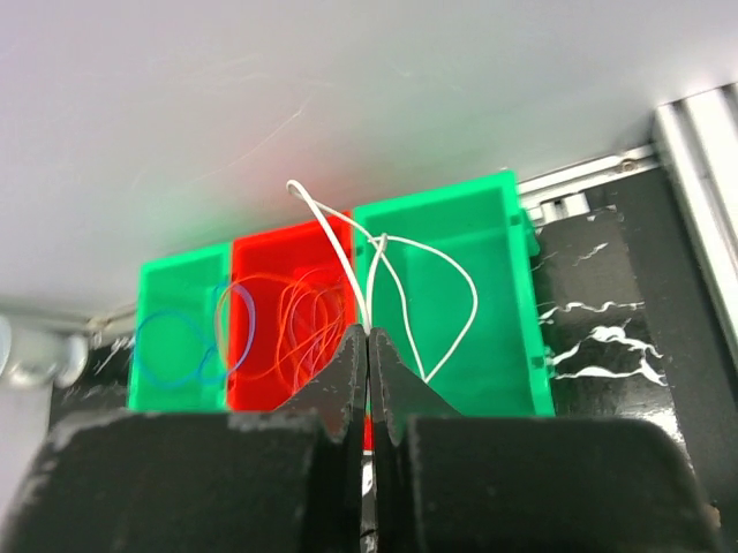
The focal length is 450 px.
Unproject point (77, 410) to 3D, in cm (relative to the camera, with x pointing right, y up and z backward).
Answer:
(-37.6, -16.5, -56.8)

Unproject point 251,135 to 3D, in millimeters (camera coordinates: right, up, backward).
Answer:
(-85, 102, -313)

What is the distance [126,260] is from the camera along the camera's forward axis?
1.589ft

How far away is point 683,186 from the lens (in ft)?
1.034

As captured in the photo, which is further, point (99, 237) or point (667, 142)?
point (99, 237)

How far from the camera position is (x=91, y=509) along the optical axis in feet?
0.100

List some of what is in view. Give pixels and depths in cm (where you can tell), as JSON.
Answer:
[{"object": "red bin", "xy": [268, 267], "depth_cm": 40.0}, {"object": "thin white cable", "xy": [461, 302]}, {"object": "green plastic bin", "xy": [509, 265]}]

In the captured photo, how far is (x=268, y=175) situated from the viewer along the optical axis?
1.191 ft

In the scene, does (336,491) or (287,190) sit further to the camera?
(287,190)

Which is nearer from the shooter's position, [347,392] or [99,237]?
[347,392]

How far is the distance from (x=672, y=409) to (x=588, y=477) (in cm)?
32.3

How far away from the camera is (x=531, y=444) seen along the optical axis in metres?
0.033

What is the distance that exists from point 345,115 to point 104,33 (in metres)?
0.142

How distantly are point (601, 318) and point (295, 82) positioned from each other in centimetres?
26.1

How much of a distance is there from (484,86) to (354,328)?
0.219 meters

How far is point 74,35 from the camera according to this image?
8.75 inches

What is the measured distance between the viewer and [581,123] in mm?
344

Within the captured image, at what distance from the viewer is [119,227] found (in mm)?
413
